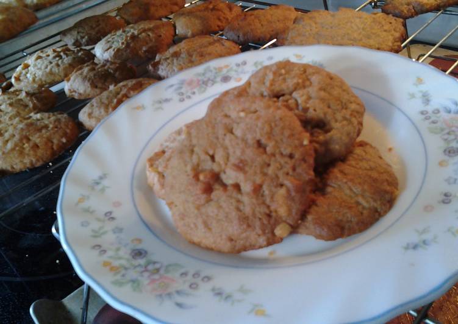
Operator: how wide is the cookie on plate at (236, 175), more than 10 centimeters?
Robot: No.
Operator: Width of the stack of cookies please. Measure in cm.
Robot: 10.0 centimeters.
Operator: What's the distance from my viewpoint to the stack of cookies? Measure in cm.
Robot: 27.7 centimeters.
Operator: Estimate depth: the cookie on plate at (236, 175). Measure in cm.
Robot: 28.1 centimeters.
